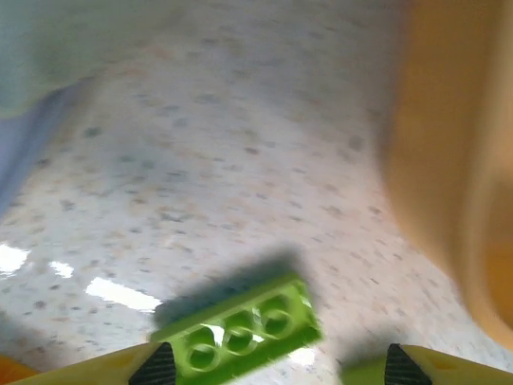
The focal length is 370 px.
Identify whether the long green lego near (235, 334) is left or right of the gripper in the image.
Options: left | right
left
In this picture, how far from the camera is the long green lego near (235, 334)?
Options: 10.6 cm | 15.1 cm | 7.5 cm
15.1 cm
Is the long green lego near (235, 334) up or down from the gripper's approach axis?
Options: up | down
down
